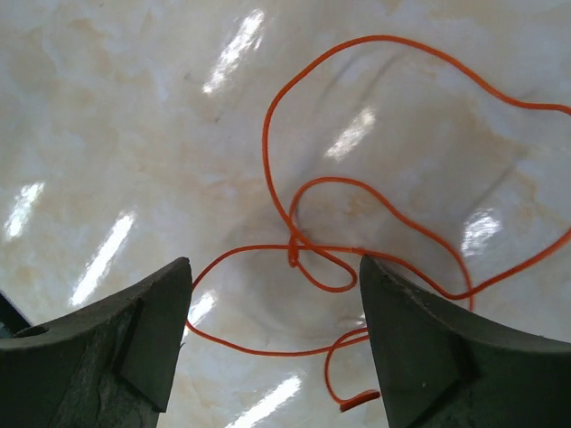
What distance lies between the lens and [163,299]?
112 mm

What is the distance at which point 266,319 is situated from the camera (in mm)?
173

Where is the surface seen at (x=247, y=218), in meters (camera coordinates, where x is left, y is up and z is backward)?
(0.018, -0.002, -0.165)

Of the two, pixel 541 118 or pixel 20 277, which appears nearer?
pixel 541 118

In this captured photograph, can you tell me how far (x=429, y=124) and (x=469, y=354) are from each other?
0.092 meters

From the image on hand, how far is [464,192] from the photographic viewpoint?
0.440 ft

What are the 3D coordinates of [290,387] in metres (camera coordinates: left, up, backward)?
(-0.003, -0.088, -0.178)

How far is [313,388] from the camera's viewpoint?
0.174 m

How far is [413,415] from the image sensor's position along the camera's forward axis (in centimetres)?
9.2

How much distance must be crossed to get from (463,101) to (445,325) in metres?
0.086

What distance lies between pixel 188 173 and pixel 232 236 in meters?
0.037

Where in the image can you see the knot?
(294, 253)

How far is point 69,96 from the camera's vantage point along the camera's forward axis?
0.182 metres

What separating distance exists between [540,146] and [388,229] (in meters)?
0.061

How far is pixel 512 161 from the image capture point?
0.127 metres

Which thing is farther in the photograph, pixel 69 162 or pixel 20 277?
pixel 20 277

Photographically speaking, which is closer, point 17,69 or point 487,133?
point 487,133

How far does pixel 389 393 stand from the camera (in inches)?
4.38
